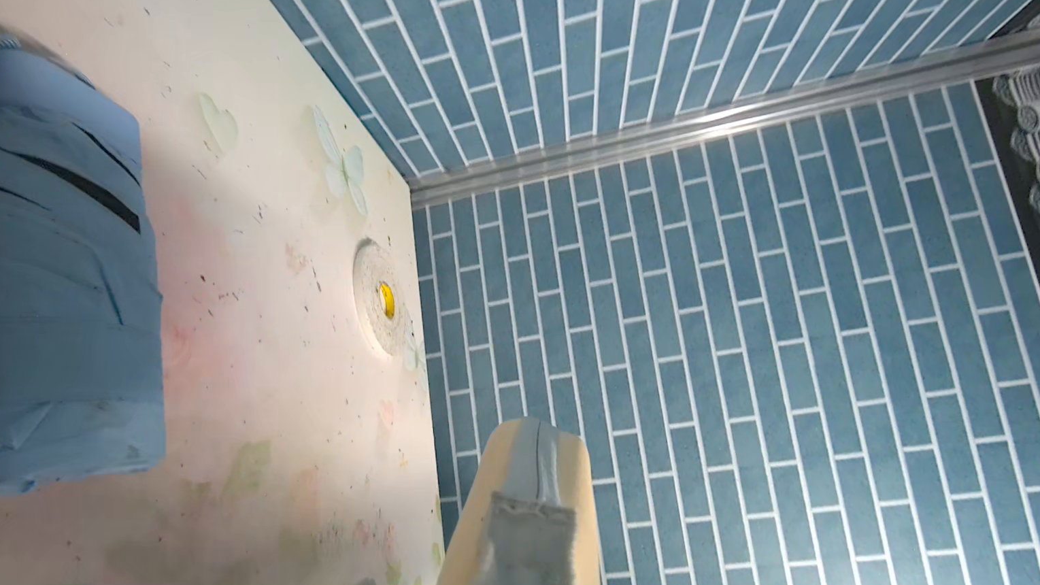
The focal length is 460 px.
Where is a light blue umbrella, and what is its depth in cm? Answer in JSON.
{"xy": [56, 277], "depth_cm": 16.5}
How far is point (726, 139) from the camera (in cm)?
69.9
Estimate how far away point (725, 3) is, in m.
0.504
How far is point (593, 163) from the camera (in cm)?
72.3
